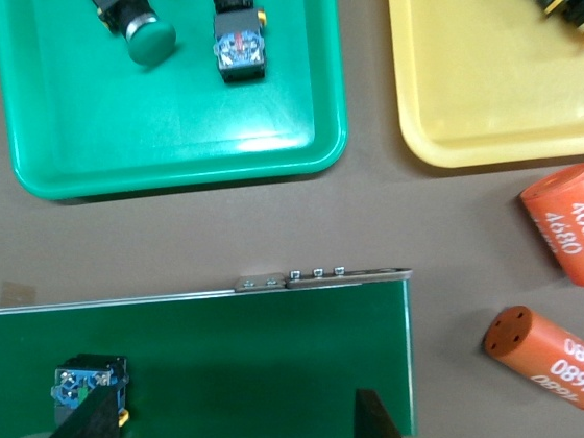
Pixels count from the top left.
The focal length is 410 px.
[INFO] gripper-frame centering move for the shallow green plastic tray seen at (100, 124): 12.0 cm left, 14.3 cm up
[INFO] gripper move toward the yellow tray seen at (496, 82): 18.9 cm right, 17.2 cm up, 16.2 cm forward
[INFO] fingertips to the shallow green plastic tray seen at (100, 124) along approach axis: 17.6 cm
